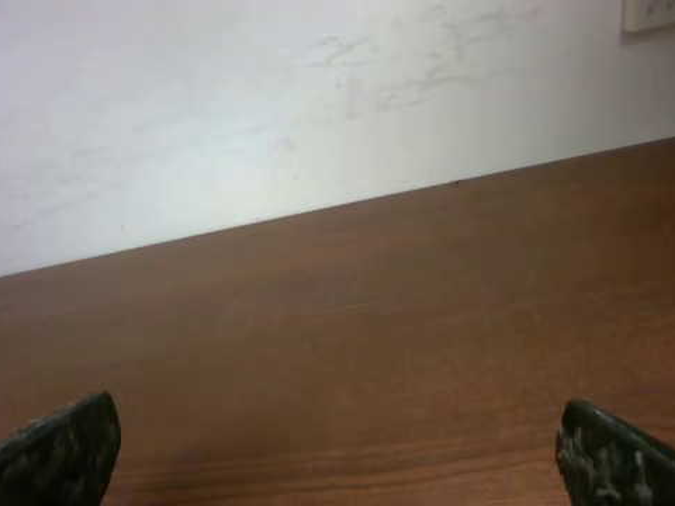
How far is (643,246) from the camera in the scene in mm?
402

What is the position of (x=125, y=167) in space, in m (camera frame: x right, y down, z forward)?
(-0.283, -0.114, 0.609)

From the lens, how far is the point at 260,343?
0.407 metres

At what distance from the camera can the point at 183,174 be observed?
0.614 metres

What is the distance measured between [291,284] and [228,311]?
0.229 feet

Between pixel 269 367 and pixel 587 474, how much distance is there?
1.033 feet

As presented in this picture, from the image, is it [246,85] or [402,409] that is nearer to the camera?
[402,409]

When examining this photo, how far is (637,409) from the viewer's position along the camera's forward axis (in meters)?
0.269

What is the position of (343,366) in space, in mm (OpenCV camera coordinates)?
(5, 89, 358)

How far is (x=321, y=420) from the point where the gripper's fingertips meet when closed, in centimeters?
23.6

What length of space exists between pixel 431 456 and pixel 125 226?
0.544 m

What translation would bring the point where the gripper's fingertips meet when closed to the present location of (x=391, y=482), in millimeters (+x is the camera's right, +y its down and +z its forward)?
(31, 100, 170)

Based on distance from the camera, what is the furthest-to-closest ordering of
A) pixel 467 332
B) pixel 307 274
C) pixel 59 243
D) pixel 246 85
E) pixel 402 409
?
pixel 59 243
pixel 246 85
pixel 307 274
pixel 467 332
pixel 402 409

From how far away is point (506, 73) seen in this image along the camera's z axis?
1.800ft

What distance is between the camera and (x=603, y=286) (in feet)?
1.214

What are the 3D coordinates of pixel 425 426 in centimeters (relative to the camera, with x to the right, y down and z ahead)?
(5.7, 11.2, 29.3)

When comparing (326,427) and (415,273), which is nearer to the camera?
(326,427)

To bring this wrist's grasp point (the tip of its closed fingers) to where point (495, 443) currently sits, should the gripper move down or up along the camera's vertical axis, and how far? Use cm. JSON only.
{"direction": "down", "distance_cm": 8.0}

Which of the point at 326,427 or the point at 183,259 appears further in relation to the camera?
the point at 183,259

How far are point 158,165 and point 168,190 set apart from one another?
0.037 metres

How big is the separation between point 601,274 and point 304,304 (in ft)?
0.870

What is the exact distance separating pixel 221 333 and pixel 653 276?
14.88 inches

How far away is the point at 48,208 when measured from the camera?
2.093 ft

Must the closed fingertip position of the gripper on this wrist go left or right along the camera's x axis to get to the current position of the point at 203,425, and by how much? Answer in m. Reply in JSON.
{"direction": "left", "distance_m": 0.100}

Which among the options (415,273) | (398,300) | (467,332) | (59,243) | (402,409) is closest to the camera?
(402,409)

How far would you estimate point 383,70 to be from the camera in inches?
21.61

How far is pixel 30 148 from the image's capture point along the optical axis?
0.597 metres
